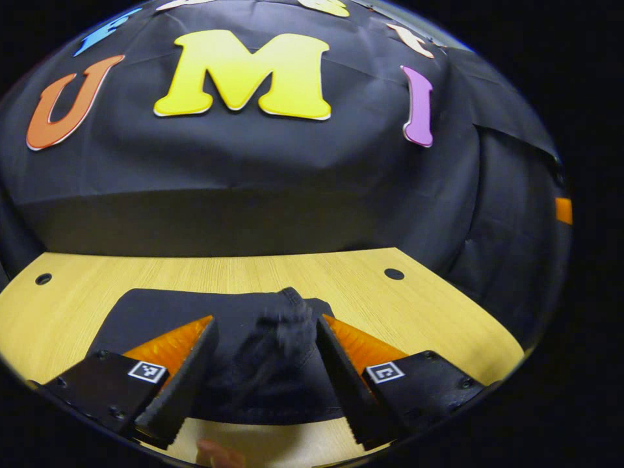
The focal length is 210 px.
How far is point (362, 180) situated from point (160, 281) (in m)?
0.503

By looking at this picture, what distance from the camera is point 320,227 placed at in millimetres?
502

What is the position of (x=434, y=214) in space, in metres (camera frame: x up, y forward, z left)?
(0.081, 0.656, -0.447)

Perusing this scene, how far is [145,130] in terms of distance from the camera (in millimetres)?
249

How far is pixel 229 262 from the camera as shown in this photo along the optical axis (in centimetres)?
42.0

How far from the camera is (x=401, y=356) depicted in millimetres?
84

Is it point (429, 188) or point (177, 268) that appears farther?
point (429, 188)

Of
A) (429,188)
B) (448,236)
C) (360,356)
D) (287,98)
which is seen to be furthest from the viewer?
(448,236)

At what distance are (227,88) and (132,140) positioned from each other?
21.8 centimetres

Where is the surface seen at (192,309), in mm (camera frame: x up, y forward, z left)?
(-124, 242, 165)

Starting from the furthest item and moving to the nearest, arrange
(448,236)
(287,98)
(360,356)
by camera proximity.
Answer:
1. (448,236)
2. (287,98)
3. (360,356)

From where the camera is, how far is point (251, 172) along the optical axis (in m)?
0.373

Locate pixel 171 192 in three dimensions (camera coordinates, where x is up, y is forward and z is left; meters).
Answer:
(0.094, 0.321, 0.260)

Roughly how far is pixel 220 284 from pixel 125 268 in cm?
22.1

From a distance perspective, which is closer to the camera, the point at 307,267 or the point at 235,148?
the point at 235,148

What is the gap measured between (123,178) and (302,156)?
0.369 m

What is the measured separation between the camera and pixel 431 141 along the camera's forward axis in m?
0.504

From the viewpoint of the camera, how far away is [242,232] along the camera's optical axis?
42.7 cm

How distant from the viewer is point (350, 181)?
470 millimetres

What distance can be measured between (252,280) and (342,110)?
0.459 meters

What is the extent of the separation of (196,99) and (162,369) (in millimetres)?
444

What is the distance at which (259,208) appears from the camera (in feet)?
1.362

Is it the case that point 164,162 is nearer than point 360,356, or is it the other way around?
point 360,356
